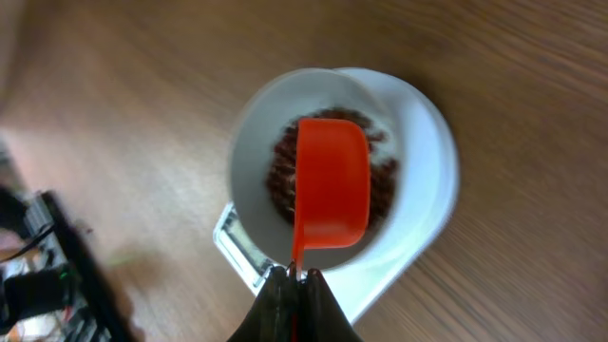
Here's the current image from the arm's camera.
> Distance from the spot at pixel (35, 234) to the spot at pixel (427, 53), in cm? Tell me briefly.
Close to 65.7 cm.
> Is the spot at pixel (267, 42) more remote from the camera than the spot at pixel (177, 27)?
No.
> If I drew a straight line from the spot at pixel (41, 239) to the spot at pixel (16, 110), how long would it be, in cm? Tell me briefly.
I'd say 34.8 cm.
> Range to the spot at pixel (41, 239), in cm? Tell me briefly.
Approximately 51.3 cm.
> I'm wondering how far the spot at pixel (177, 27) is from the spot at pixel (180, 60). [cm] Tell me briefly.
I get 4.7 cm.
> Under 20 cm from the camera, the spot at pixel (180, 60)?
No.
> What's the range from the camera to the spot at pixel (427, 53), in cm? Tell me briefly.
Depth: 23.4 cm.
